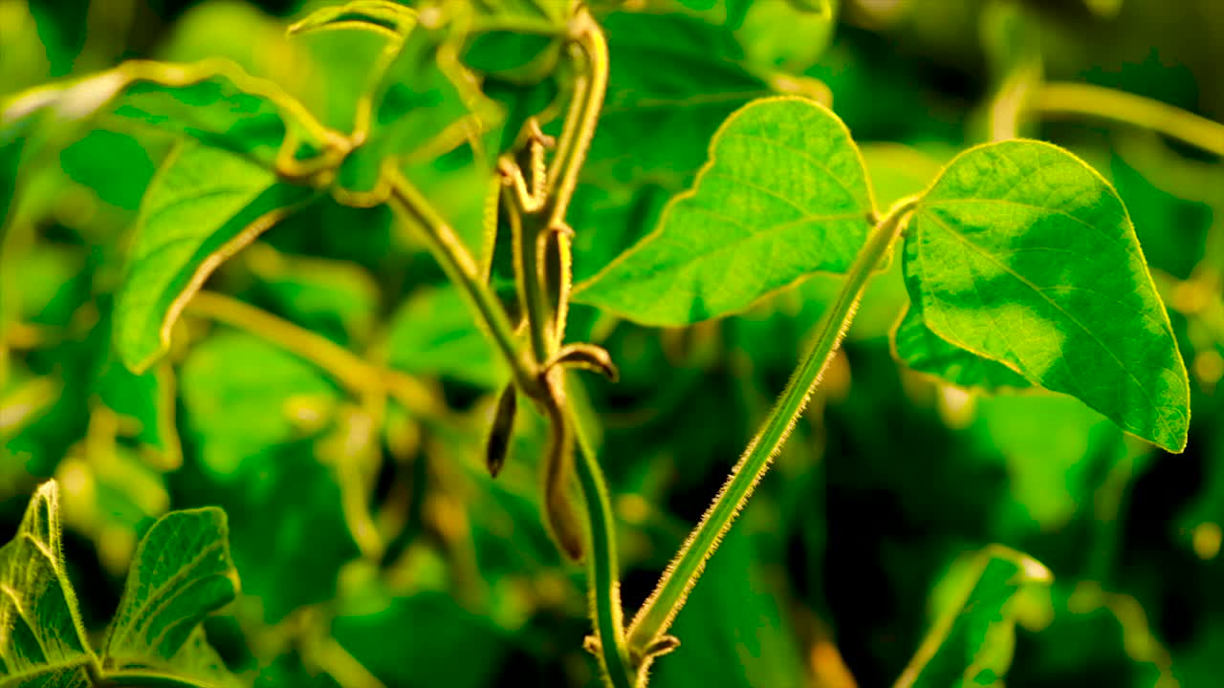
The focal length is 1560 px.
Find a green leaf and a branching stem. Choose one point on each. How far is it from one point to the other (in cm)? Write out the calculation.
Green leaf: at (1049, 283), depth: about 24.1 cm
Branching stem: at (763, 443), depth: about 25.0 cm
Difference across the image: about 5.0 cm
Depth difference = 25.0 - 24.1 = 0.9 cm
Distance = sqrt(difference across the image^2 + depth difference^2) = sqrt(5.0^2 + 0.9^2) = 5.1 cm
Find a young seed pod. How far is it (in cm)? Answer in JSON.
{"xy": [560, 474], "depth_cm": 27.3}
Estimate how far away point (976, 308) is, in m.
0.246
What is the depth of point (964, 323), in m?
0.246
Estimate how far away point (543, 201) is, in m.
0.266
